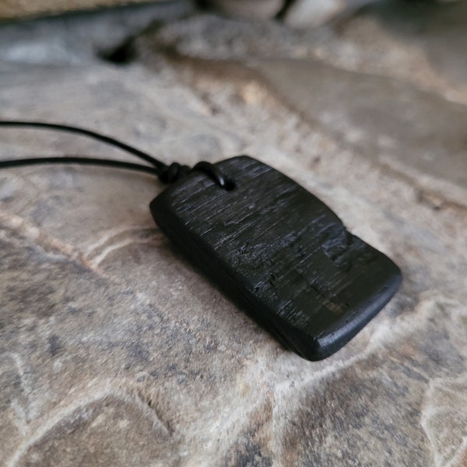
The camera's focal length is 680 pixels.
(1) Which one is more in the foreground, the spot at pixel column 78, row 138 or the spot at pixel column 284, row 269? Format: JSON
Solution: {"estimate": "spot at pixel column 284, row 269"}
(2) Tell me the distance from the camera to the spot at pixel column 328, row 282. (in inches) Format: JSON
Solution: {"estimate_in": 4.3}
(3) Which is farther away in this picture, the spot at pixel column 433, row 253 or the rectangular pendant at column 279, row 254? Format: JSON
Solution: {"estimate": "spot at pixel column 433, row 253"}
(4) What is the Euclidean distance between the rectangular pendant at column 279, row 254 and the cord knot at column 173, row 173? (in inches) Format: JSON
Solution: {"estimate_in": 1.2}
